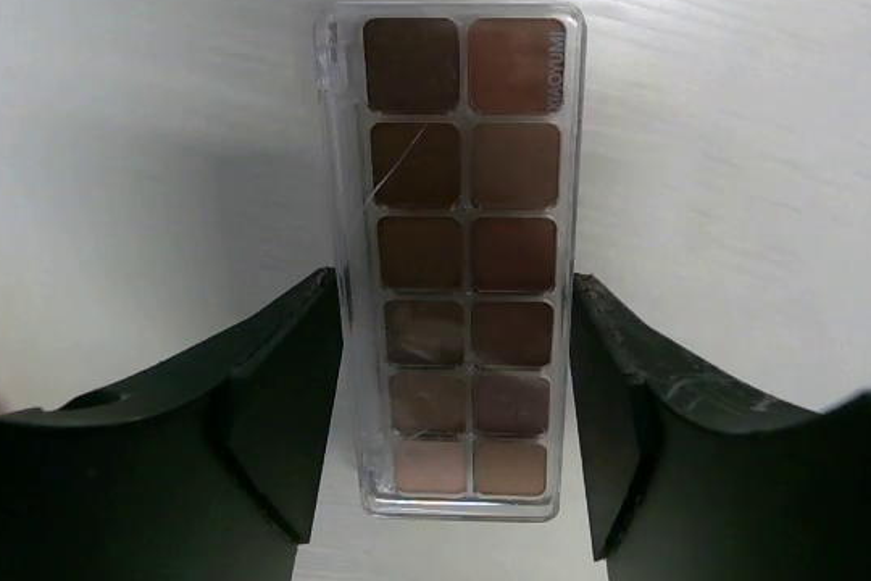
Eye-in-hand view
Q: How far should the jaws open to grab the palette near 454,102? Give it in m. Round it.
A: Around 0.05 m, I'd say.
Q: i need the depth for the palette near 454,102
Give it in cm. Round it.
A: The palette near 454,102 sits about 13 cm away.
